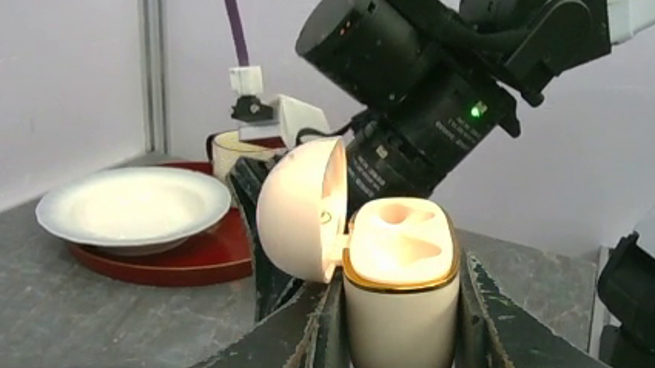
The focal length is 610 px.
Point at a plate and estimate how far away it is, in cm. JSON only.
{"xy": [124, 210], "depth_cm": 73.0}
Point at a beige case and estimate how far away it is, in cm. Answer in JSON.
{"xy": [398, 253], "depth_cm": 12.0}
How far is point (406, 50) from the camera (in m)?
0.309
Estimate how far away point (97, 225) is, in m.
0.690
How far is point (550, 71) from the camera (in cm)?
33.1
